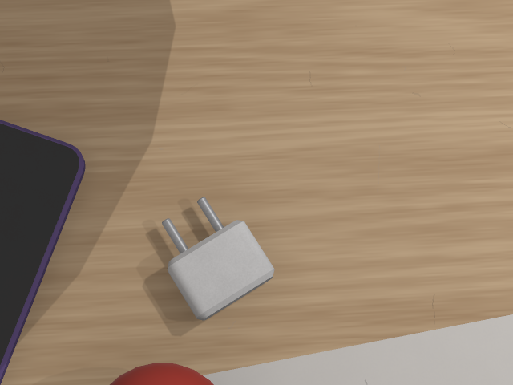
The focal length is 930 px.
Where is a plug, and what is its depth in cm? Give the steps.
Location: (217, 265)
Opposite edges: (172, 278), (248, 230)
Size in the image = √((248 − 172)² + (278 − 230)²) = 90 px
Physical size ≈ 4.0 cm
Depth = focal length × physical size ÷ size in the image = 930 × 4.0 ÷ 90 = 41.3 cm
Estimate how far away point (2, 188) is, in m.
0.426
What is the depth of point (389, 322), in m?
0.432
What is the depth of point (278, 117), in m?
0.450
